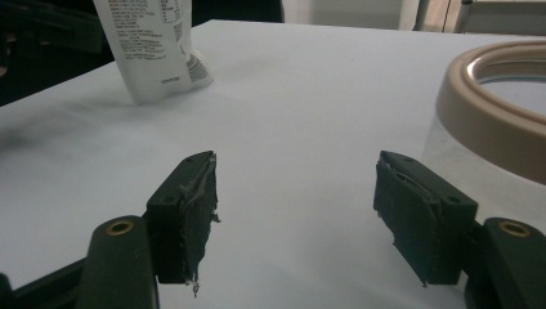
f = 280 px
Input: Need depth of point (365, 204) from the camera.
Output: ~180 millimeters
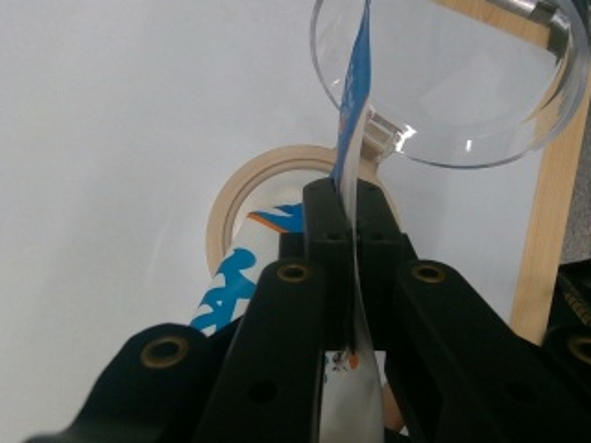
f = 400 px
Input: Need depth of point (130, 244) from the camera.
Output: ~241 millimeters
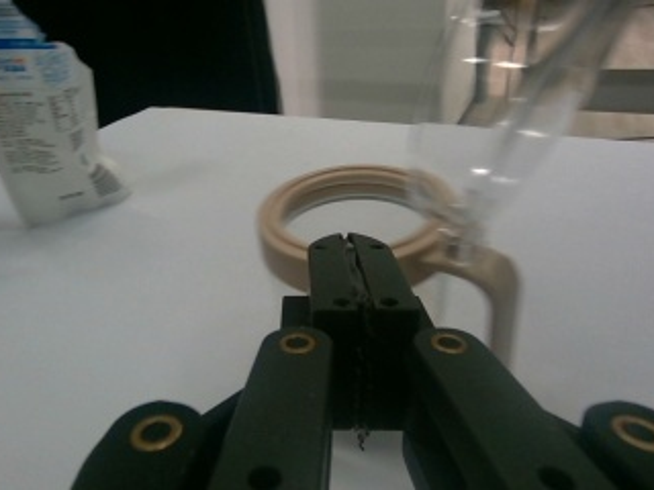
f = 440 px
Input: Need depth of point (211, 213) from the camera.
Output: ~379 millimeters
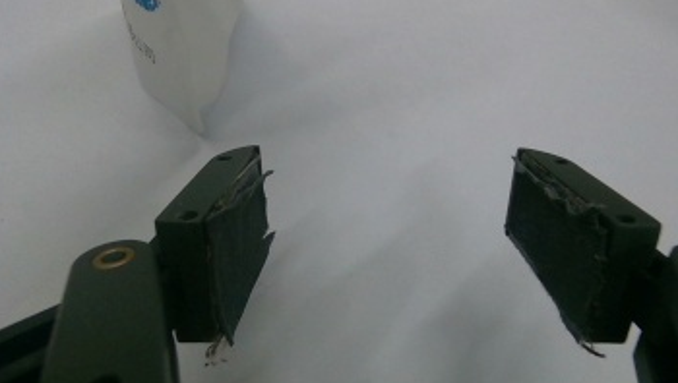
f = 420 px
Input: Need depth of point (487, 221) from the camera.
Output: ~134 millimeters
